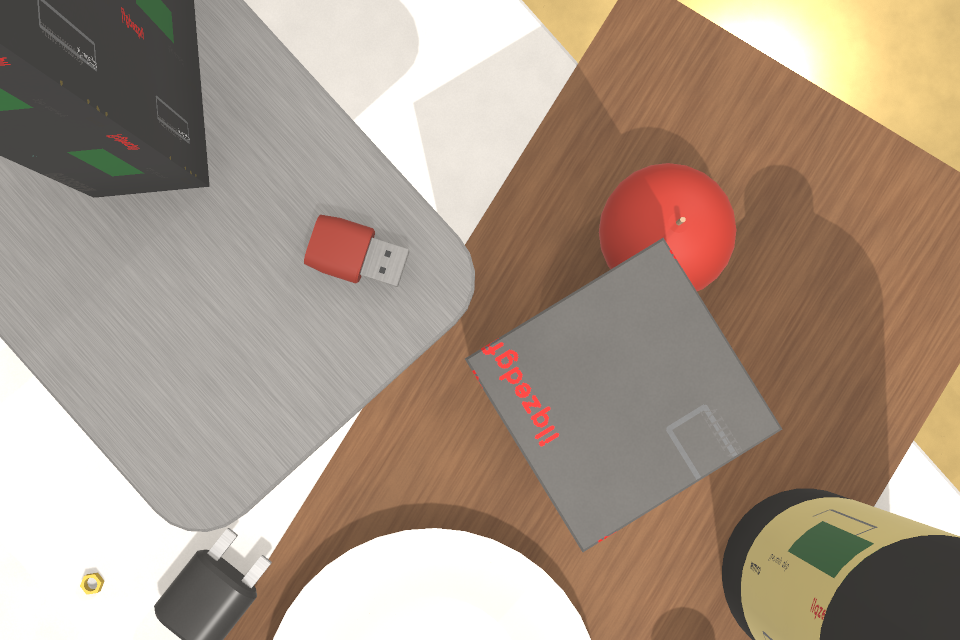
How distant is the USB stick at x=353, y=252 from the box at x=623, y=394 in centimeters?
9.7
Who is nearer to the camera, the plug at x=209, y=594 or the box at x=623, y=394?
box
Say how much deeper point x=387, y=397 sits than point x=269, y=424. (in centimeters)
22.1
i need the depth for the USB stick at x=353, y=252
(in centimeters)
31.8
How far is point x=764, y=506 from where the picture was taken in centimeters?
53.0
